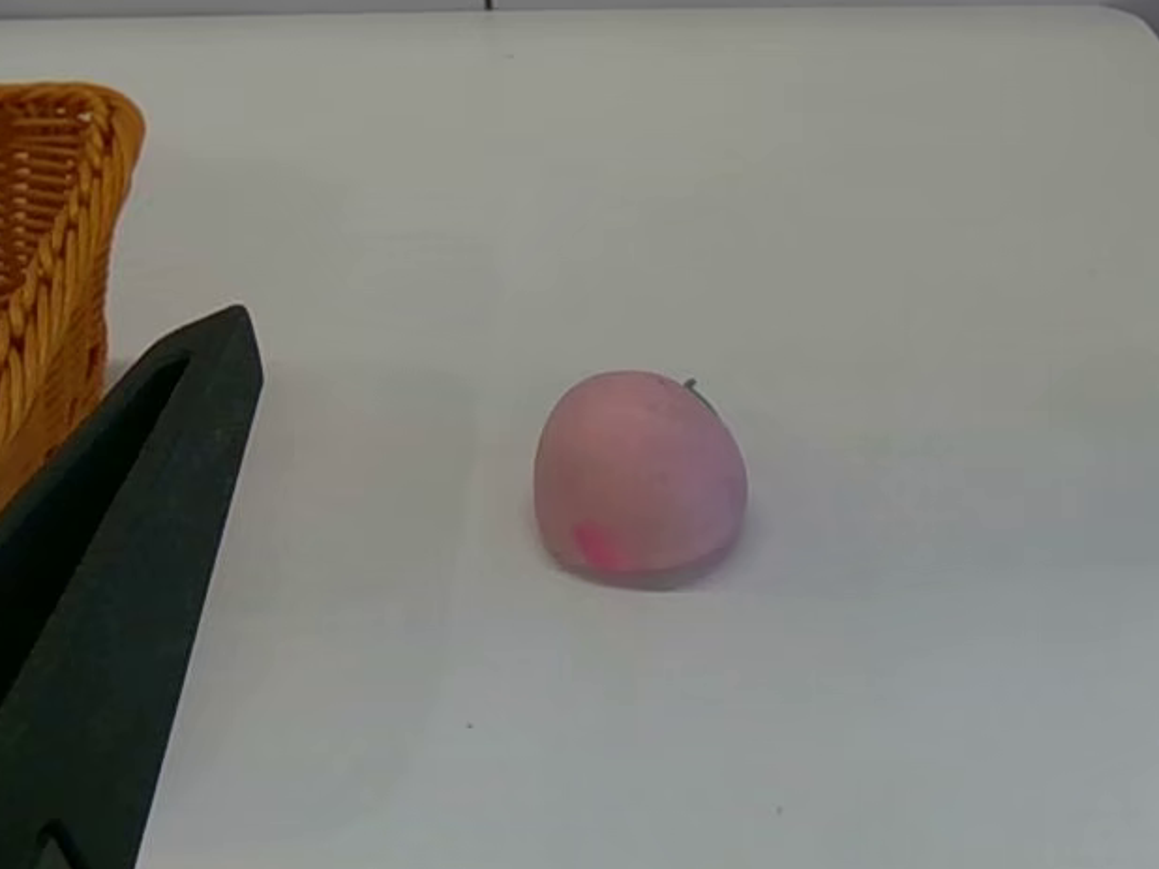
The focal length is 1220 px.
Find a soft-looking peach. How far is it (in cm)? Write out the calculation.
Pixel: (640, 477)
Opposite edges: (533, 479), (747, 479)
Size in the image = 747 - 533 = 214 px
Real size: about 6.2 cm
Distance from the camera = focal length * real size / size in the image = 1220 * 6.2 / 214 = 35.3 cm
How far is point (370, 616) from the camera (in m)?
0.349
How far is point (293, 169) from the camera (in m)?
0.562
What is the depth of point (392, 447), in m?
0.406
